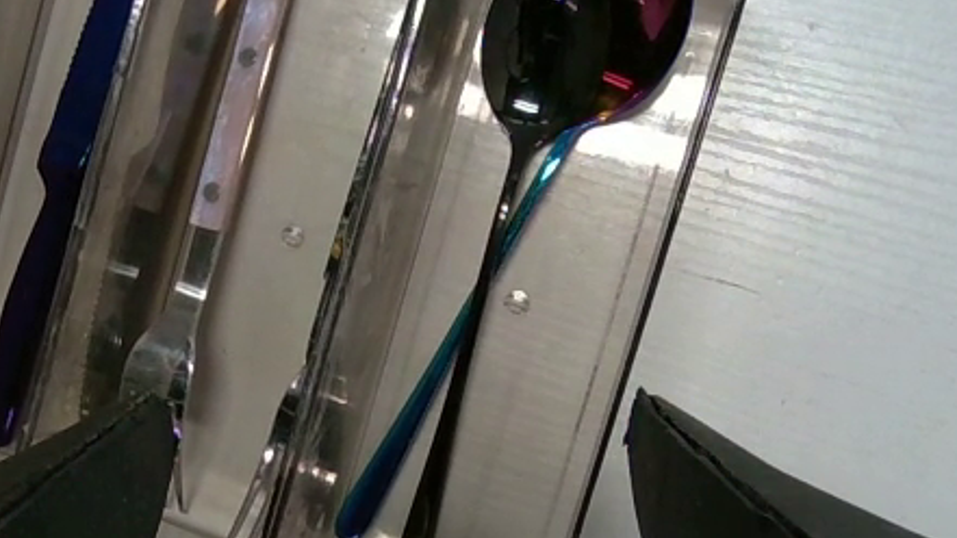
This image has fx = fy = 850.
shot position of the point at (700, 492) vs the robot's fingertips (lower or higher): Lower.
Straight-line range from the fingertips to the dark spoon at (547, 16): 6 in.
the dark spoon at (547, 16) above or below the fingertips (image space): Above.
